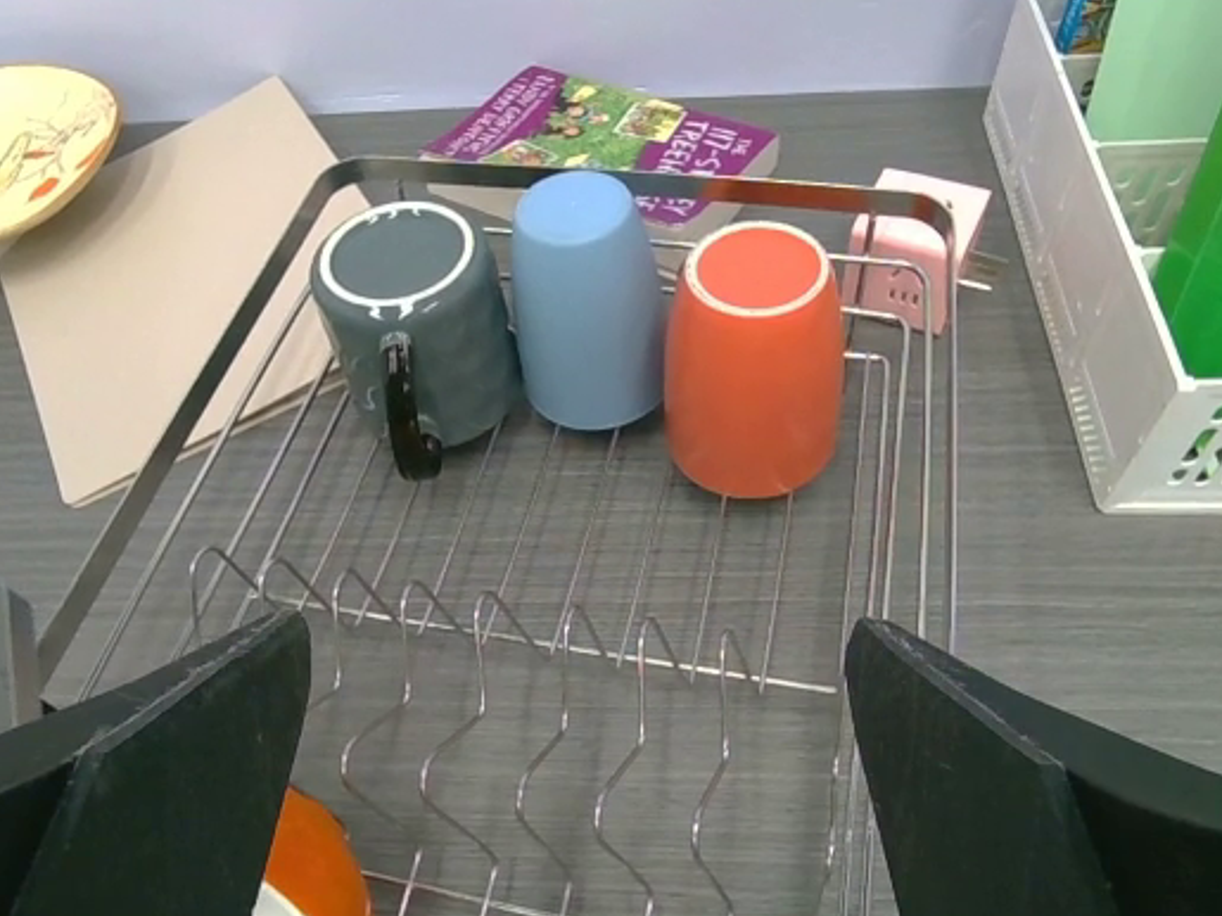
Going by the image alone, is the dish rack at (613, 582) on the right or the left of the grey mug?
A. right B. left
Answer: A.
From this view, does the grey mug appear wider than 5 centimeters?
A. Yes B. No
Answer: A.
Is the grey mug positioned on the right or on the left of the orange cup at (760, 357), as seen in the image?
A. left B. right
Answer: A.
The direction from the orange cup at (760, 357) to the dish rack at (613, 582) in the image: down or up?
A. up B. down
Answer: B.
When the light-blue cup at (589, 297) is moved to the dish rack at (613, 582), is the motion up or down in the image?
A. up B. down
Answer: B.
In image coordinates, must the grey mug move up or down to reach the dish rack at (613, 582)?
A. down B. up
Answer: A.
